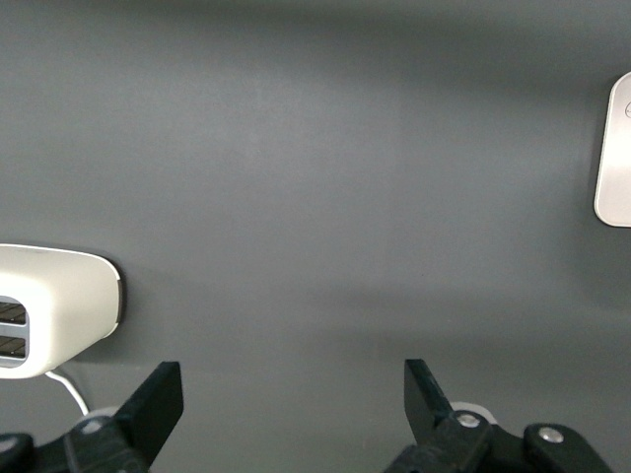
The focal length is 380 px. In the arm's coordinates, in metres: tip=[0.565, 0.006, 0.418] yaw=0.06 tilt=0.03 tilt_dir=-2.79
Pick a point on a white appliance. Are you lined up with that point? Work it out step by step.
White appliance: pixel (54, 306)
Going straight down, the gripper lands at: (321, 253)
Error right in the image ≈ -0.319 m
Error up in the image ≈ -0.039 m
Image right, in the arm's axes = (cos(yaw), sin(yaw)) = (cos(0.06), sin(0.06)) = (0.998, 0.060)
Image up, in the arm's axes = (-sin(yaw), cos(yaw)) = (-0.060, 0.998)
Move = error right × image right + error up × image up = -0.319 × (0.998, 0.060) + (-0.039) × (-0.060, 0.998) = (-0.316, -0.058) m
Target = tip + move = (0.565, 0.006) + (-0.316, -0.058) = (0.249, -0.052) m
Distance to move = √((-0.316)² + (-0.058)²) = 0.321 m
Lined up (within 0.02 m)? 0.321 ≥ 0.02, so no
